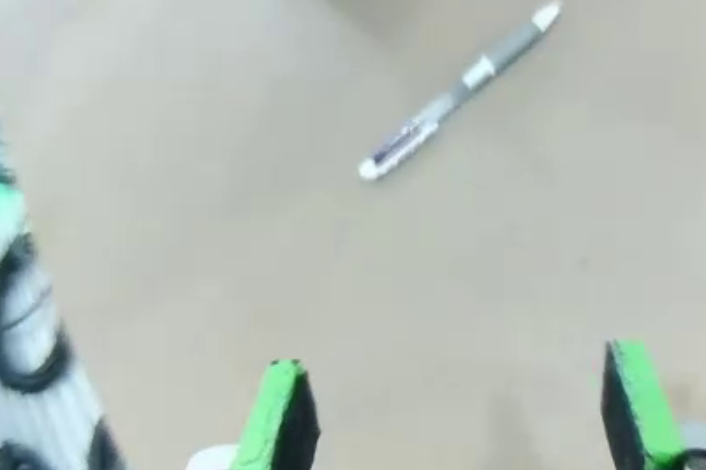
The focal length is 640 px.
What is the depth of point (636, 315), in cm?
28.8
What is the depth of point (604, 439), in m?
0.278
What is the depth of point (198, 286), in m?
0.370
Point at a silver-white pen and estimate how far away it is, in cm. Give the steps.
Pixel: (507, 51)
Endpoints: (363, 179), (560, 5)
Size in pixels = sqrt((560 - 363)**2 + (179 - 5)**2) = 263 px
Actual size ~ 14.5 cm
Distance = focal length * actual size / size in pixels = 640 * 14.5 / 263 = 35.3 cm
